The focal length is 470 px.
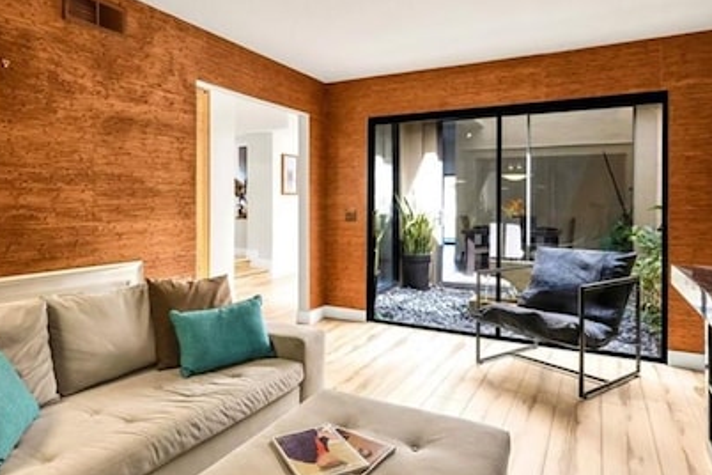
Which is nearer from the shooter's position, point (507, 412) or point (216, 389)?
point (216, 389)

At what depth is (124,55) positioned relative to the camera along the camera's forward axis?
9.00ft

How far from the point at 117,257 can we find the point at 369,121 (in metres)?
2.88

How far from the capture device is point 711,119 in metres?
3.61

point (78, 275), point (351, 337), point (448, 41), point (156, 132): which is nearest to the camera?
point (78, 275)

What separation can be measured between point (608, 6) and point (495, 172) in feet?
5.73

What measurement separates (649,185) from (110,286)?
4.27 m

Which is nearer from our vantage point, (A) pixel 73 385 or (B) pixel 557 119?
(A) pixel 73 385

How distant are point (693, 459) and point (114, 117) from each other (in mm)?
3580

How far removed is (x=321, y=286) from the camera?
5.03 m

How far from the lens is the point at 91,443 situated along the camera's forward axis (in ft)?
5.07

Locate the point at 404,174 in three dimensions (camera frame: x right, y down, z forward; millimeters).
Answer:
(511, -696, 5192)

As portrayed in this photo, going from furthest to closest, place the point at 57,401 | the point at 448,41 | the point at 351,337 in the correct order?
the point at 351,337 → the point at 448,41 → the point at 57,401

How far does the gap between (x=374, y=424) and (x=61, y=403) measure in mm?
1284

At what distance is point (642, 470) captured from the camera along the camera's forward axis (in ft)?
7.82

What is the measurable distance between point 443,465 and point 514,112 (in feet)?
11.5

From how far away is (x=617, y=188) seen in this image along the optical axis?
14.4 ft

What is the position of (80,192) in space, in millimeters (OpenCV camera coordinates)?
(-1560, -257, 2529)

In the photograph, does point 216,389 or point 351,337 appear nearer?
point 216,389

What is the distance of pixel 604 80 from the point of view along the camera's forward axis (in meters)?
3.90

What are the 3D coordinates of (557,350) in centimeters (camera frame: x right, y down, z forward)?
(165, 92, 412)

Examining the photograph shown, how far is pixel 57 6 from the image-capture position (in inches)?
93.2

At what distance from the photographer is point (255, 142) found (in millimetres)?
7913
